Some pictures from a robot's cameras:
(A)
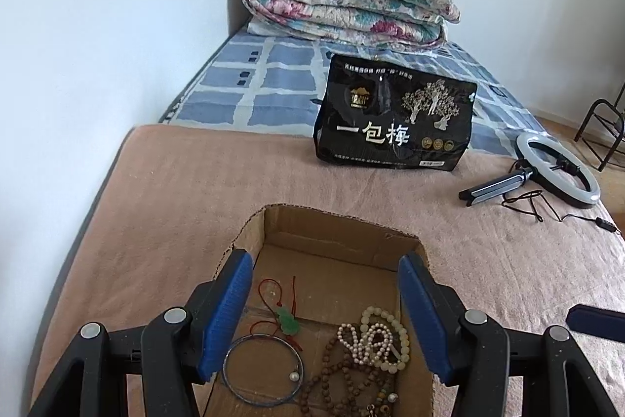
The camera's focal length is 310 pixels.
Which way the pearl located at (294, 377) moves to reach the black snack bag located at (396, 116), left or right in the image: right.
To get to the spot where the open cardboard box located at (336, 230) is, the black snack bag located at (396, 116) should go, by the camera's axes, 4 inches to the left, 5 inches down and 5 inches back.
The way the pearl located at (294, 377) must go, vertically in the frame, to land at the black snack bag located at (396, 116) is up.
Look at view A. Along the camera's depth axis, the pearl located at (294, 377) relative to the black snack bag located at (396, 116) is closer.
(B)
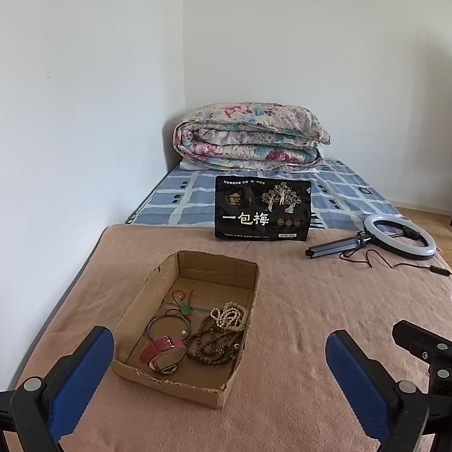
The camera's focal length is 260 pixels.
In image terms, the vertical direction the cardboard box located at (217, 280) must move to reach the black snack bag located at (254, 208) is up.
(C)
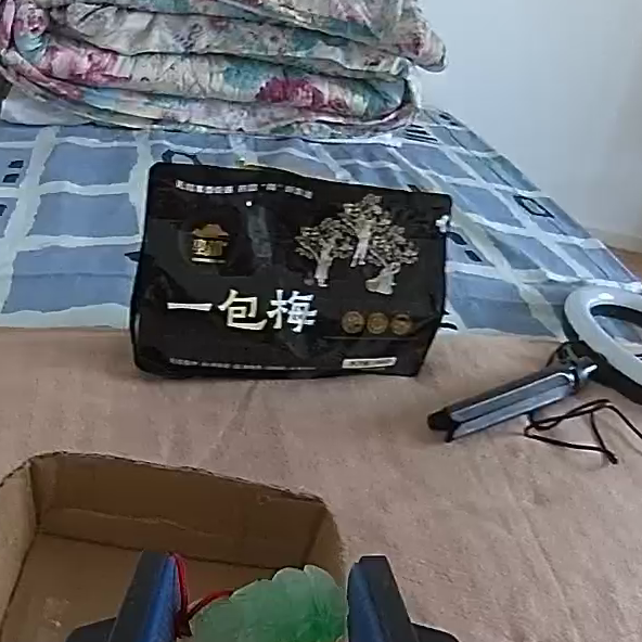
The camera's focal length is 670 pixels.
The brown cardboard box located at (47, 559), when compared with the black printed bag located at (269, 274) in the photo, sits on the left.
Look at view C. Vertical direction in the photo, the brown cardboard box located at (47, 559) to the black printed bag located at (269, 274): up.
